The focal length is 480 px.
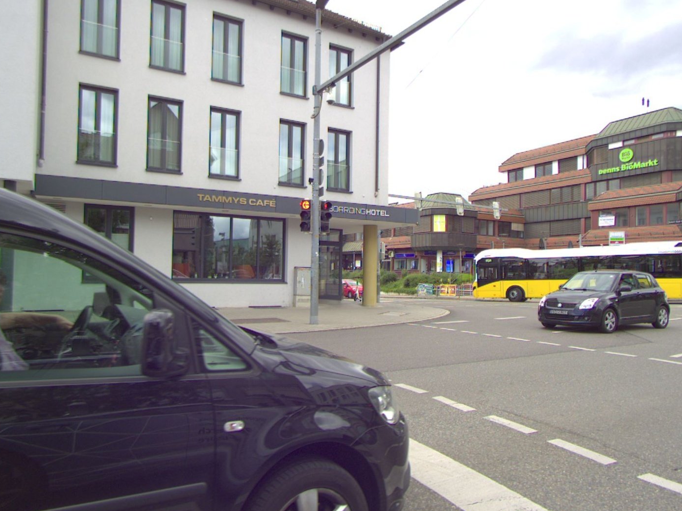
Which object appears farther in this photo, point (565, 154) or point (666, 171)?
point (565, 154)

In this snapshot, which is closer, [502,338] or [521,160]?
[502,338]

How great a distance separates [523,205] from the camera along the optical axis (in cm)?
5870

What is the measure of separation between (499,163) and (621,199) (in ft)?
69.4

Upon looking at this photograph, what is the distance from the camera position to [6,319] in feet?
8.70

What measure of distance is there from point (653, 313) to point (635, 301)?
1.20 metres

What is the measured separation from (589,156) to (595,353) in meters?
50.4

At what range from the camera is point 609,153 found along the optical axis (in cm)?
5045

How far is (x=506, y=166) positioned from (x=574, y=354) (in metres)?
59.4

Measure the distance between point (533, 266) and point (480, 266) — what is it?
327cm

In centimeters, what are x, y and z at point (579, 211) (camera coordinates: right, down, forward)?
(2501, -445, 5321)

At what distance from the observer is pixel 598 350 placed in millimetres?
8618

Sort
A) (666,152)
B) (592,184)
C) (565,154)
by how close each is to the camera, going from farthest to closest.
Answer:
(565,154) > (592,184) > (666,152)

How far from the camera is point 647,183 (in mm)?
43186

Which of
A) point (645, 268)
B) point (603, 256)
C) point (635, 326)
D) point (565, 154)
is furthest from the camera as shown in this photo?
point (565, 154)

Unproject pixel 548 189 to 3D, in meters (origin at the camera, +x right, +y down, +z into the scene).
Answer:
(23.26, -7.11, 56.48)

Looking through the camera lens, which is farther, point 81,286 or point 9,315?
point 9,315

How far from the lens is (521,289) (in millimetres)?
30855

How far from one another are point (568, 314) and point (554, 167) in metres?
50.4

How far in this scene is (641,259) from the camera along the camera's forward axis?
3049cm

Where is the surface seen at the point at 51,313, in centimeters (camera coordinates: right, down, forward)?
(-169, 33, 270)

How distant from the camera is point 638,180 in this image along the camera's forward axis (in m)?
48.3

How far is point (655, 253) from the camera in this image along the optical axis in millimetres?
29840
